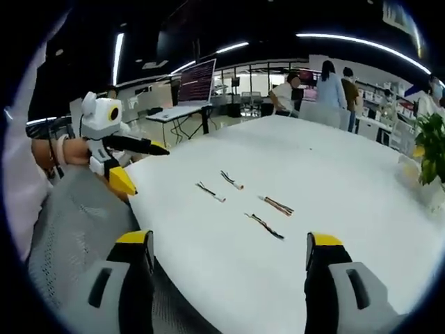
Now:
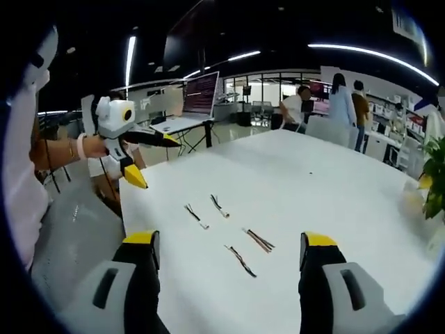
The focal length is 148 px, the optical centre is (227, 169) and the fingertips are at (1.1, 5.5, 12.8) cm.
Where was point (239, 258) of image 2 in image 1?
[263, 224]
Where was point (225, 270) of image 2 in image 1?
[251, 236]
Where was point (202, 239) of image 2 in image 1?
[220, 210]
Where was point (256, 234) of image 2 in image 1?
[273, 200]
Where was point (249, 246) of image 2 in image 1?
[269, 212]
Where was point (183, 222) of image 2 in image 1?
[197, 197]
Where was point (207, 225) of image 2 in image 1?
[224, 198]
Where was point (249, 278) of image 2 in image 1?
[276, 240]
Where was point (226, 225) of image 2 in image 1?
[241, 195]
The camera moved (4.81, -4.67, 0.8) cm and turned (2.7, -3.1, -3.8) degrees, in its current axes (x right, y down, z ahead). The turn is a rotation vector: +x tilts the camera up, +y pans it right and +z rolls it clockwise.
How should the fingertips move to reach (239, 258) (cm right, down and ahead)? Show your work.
Match in image 1: (263, 224)
Lens distortion: significant, but it mostly cancels in the depth
Without the rotation = (263, 224) rotated by (-2.7, 3.1, 3.8) degrees = (268, 236)
Parallax in x = 268 - 239 = 29 px
Pixels from centre = 268 - 227 = 41 px
Depth = (focal length * move right - pixels from centre * move ahead) / parallax = (148 * 4.81 - 41 * 0.8) / 29 = (711.88 - 32.8) / 29 = 679.08 / 29 = 23.4 cm
Right of the camera ~ 2.3 cm
Down from the camera ~ 16.2 cm
From the fingertips = (right, down, depth) - fingertips = (2.3, 16.2, 23.4) - (1.1, 5.5, 12.8) = (1.2, 10.7, 10.6) cm
Between the fingers? no
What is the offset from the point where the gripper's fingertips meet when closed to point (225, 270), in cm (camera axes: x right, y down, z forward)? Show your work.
Match in image 1: (251, 236)
Lens distortion: too large to triangulate
Estimated depth ~ 21.1 cm
Right of the camera ~ -0.2 cm
Down from the camera ~ 17.3 cm
From the fingertips = (right, down, depth) - fingertips = (-0.2, 17.3, 21.1) - (1.1, 5.5, 12.8) = (-1.3, 11.8, 8.3) cm
Between the fingers? no
